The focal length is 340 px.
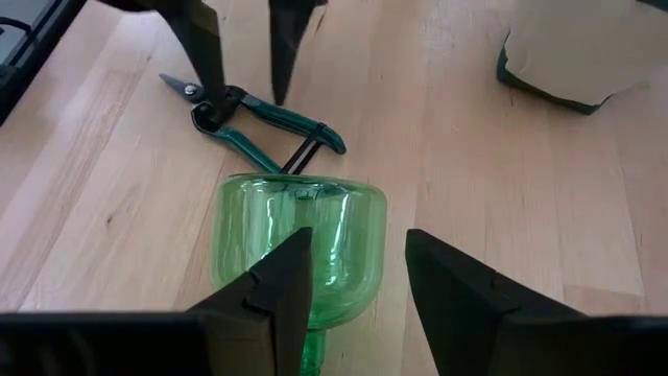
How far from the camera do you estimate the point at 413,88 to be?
10.43 inches

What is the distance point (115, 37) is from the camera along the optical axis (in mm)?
294

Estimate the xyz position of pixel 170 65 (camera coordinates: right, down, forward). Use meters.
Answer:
(-0.135, -0.102, 0.280)

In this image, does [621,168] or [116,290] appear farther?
[621,168]

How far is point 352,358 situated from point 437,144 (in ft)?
0.501

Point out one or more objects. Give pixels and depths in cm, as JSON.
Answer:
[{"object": "toppled spray bottle", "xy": [348, 245], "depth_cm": 13.2}]

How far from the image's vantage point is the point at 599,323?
0.129 ft

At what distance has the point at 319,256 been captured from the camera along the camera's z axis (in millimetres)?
128

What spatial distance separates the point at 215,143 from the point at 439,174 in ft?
0.532

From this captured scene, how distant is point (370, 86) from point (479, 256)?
148mm

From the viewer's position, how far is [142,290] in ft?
0.680

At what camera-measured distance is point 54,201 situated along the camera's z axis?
233 mm

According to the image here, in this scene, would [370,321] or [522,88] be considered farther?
[522,88]

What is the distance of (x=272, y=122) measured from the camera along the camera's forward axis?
252 mm

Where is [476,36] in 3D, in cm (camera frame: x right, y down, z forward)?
(12.1, -12.9, 28.5)

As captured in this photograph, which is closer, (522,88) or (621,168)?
(621,168)

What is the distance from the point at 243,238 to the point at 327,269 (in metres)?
0.036

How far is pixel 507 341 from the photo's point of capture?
56mm
